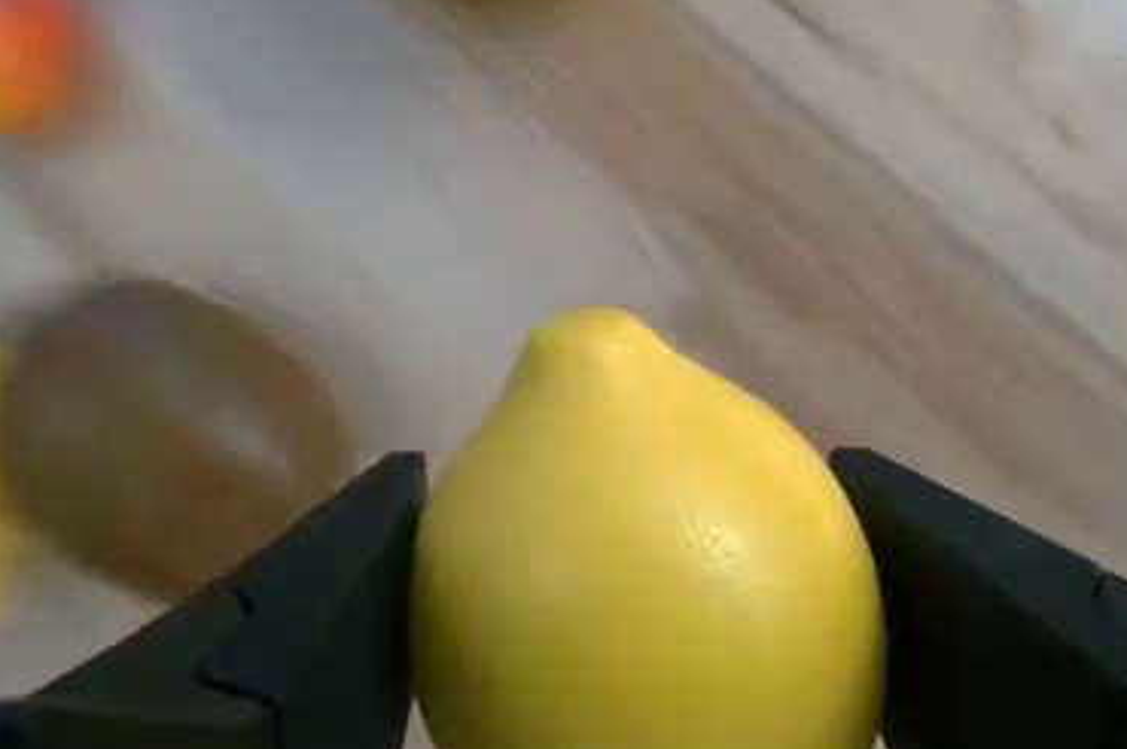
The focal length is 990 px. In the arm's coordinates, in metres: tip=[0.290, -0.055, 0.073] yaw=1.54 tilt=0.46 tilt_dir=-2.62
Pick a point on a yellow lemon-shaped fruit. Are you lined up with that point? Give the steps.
Yellow lemon-shaped fruit: pixel (647, 601)
Spot straight below the gripper: (646, 487)
Gap right in the picture ≈ 0.005 m
Gap up in the picture ≈ -0.005 m
Picture right, in the arm's axes = (cos(yaw), sin(yaw)) = (cos(1.54), sin(1.54)) = (0.031, 1.000)
Picture up, in the arm's axes = (-sin(yaw), cos(yaw)) = (-1.000, 0.031)
Move = gap right × picture right + gap up × picture up = 0.005 × (0.031, 1.000) + (-0.005) × (-1.000, 0.031) = (0.005, 0.005) m
Goal = tip + move = (0.290, -0.055) + (0.005, 0.005) = (0.295, -0.050) m
Length of the move = √(0.005² + 0.005²) = 0.007 m
Lined up (within 0.02 m)? 0.007 < 0.02, so yes
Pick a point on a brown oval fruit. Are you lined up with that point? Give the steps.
Brown oval fruit: pixel (169, 436)
Spot straight below the gripper: (646, 487)
Gap right in the picture ≈ -0.082 m
Gap up in the picture ≈ 0.000 m
Picture right, in the arm's axes = (cos(yaw), sin(yaw)) = (cos(1.54), sin(1.54)) = (0.031, 1.000)
Picture up, in the arm's axes = (-sin(yaw), cos(yaw)) = (-1.000, 0.031)
Move = gap right × picture right + gap up × picture up = -0.082 × (0.031, 1.000) + 0.000 × (-1.000, 0.031) = (-0.003, -0.082) m
Goal = tip + move = (0.290, -0.055) + (-0.003, -0.082) = (0.287, -0.137) m
Length of the move = √((-0.003)² + (-0.082)²) = 0.082 m
Lined up (within 0.02 m)? 0.082 ≥ 0.02, so no
